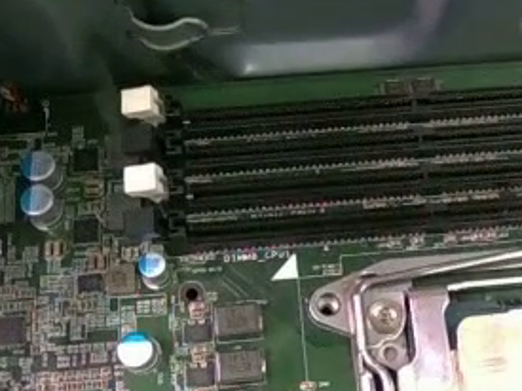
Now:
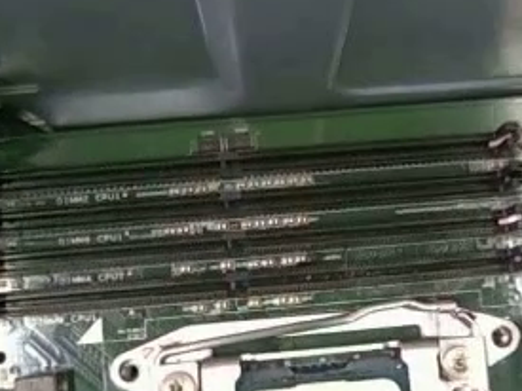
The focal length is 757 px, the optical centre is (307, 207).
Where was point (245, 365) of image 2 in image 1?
[453, 294]
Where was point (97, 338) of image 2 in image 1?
[292, 274]
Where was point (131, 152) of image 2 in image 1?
[320, 97]
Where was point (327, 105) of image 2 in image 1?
[506, 55]
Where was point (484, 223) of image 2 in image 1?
out of view
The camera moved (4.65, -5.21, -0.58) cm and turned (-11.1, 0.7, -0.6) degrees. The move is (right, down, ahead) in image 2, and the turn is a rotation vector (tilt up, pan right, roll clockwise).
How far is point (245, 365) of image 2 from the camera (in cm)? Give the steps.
Match in image 1: (453, 294)
Lens distortion: small
Corrected for the turn = (453, 294) rotated by (11.1, -0.7, 0.6) degrees = (443, 148)
Parallax in y = 148 - 365 = -217 px
Pixels from centre = 148 - 207 = -59 px
Depth = (focal length * move down - pixels from centre * move ahead) / parallax = (757 * (-5.21) - (-59) * (-0.58)) / (-217) = (-3943.97 - 34.22) / (-217) = -3978.19 / (-217) = 18.3 cm
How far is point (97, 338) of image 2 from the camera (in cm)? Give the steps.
Match in image 1: (292, 274)
Lens distortion: small
Corrected for the turn = (292, 274) rotated by (11.1, -0.7, 0.6) degrees = (283, 127)
Parallax in y = 127 - 338 = -211 px
Pixels from centre = 127 - 207 = -80 px
Depth = (focal length * move down - pixels from centre * move ahead) / parallax = (757 * (-5.21) - (-80) * (-0.58)) / (-211) = (-3943.97 - 46.4) / (-211) = -3990.37 / (-211) = 18.9 cm
